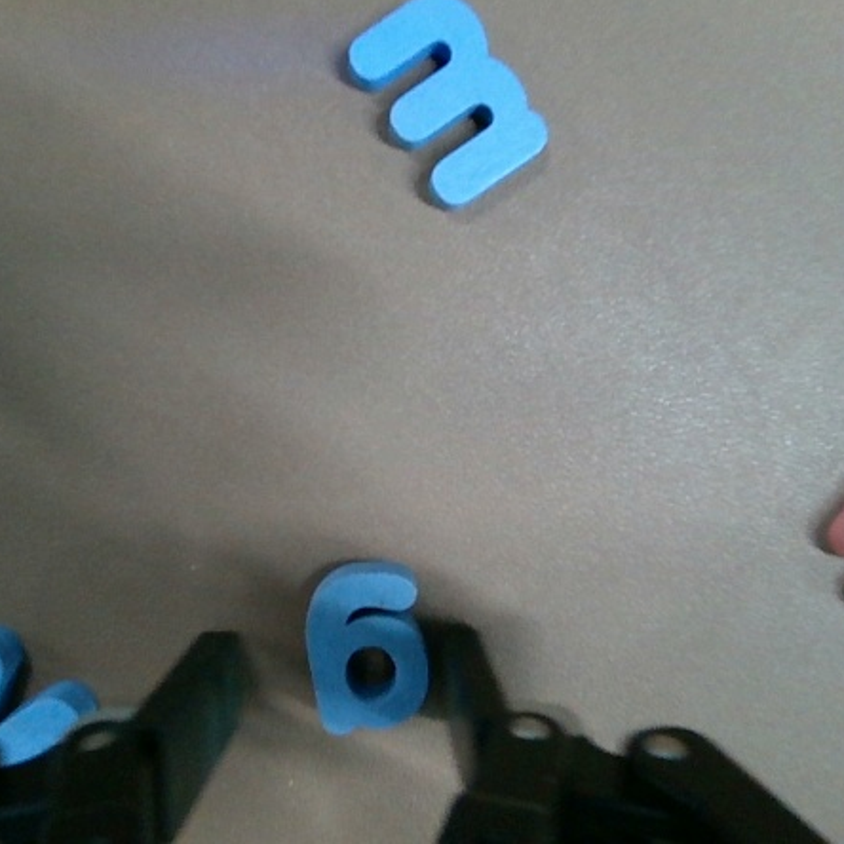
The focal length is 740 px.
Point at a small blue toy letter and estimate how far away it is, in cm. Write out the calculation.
Position in the image: (440, 27)
Edge pixels: (391, 12), (504, 177)
Span in the image = sqrt((504 - 391)**2 + (177 - 12)**2) = 200 px
Actual span ~ 3.7 cm
Depth = focal length * actual span / span in the image = 740 * 3.7 / 200 = 13.7 cm
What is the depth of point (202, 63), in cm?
14.3
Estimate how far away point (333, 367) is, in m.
0.148
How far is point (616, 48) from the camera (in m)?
0.143
